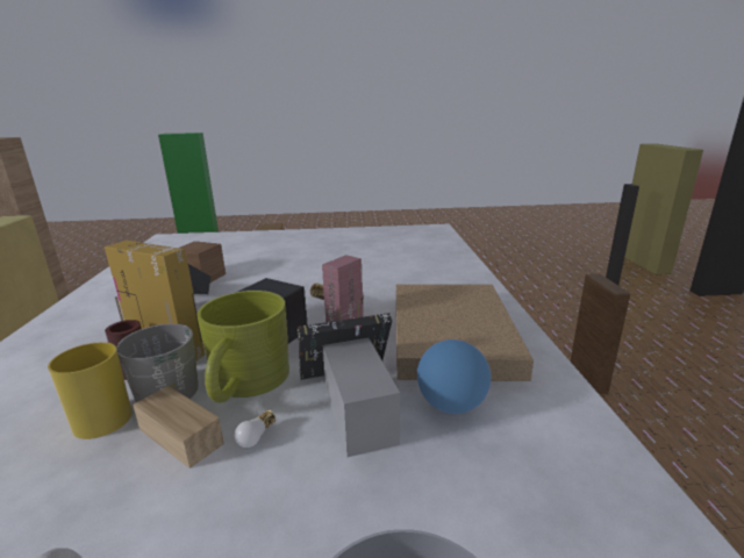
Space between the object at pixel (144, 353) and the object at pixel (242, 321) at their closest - 0.3 in
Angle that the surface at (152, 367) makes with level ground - 87 deg
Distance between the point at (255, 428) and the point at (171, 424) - 2.4 in
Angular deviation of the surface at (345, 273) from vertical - 1 deg
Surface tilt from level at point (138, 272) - 90 deg
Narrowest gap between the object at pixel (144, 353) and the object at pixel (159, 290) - 0.4 in
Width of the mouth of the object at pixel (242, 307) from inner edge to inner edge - 2.9 in
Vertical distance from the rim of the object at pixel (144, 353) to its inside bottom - 1.9 in
